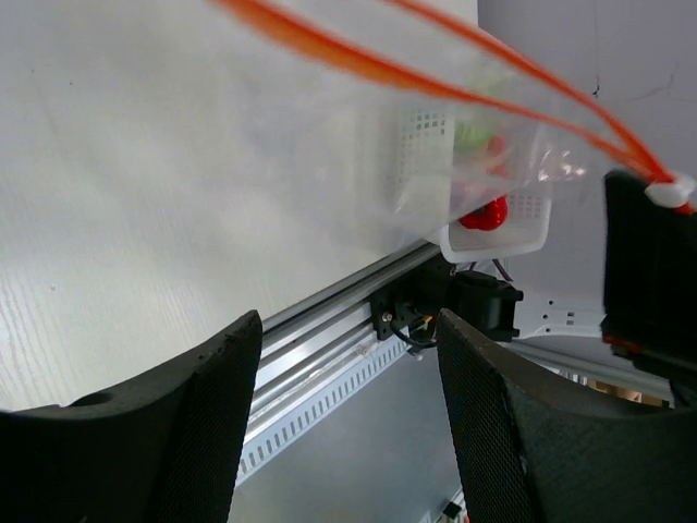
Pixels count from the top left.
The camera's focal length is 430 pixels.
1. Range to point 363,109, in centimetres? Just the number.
49
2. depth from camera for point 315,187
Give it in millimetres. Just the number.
455
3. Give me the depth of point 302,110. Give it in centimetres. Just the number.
43
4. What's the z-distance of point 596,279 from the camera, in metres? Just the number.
0.73
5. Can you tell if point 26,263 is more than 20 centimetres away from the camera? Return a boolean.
true
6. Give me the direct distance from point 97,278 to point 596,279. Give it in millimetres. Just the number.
746
